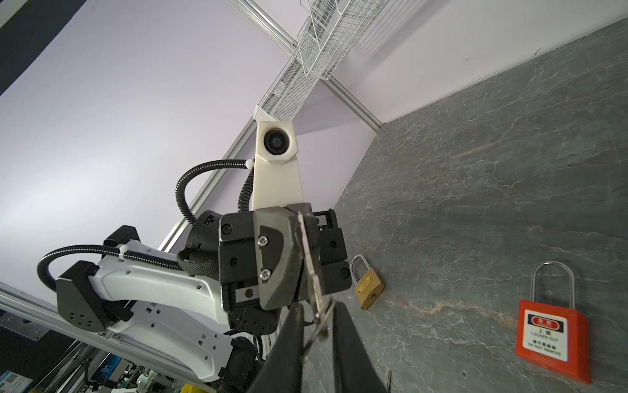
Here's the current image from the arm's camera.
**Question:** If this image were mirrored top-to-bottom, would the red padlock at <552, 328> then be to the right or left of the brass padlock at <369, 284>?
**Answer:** right

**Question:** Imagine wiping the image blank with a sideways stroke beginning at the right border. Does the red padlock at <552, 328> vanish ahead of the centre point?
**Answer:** yes

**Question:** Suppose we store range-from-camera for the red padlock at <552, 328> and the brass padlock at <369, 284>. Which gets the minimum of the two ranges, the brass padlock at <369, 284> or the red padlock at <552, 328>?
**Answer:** the red padlock

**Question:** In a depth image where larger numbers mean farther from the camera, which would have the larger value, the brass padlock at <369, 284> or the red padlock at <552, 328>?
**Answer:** the brass padlock

